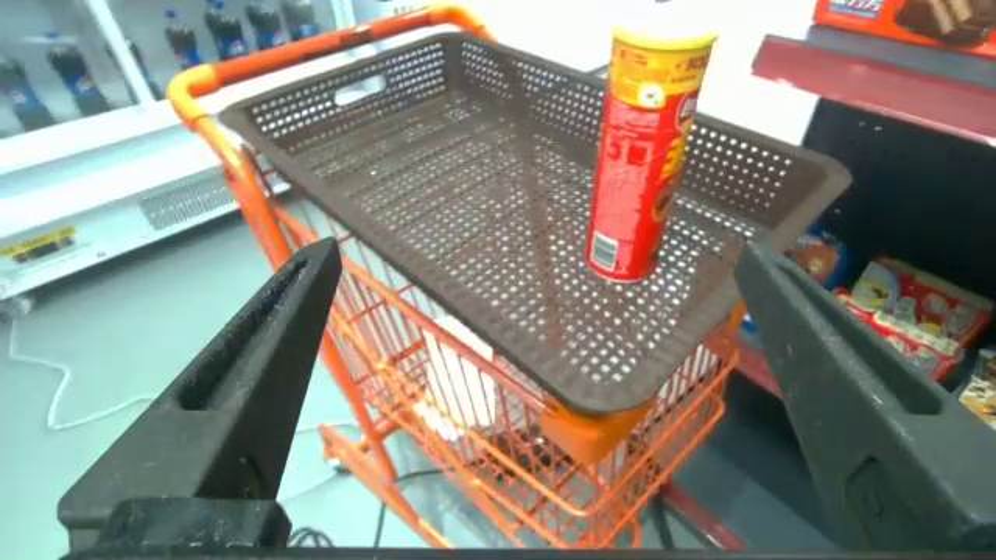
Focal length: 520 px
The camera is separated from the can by 33.2 centimeters.
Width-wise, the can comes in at 6.1 centimeters.
